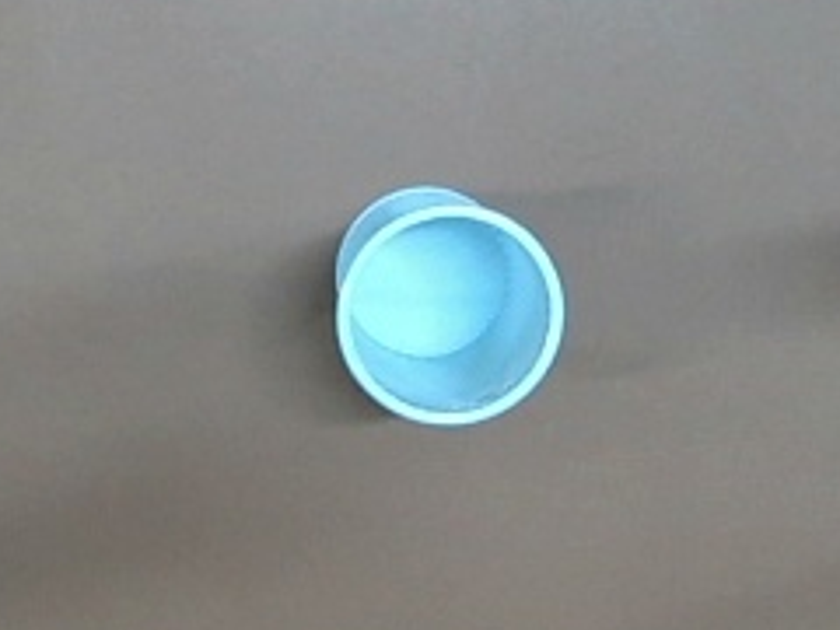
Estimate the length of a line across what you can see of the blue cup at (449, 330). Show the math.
Actual size ~ 9.5 cm
Opposite edges: (449, 190), (449, 425)
Size in pixels = 425 - 190 = 235 px
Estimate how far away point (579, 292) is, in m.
0.635
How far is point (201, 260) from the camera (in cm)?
63.4
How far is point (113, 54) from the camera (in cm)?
61.9
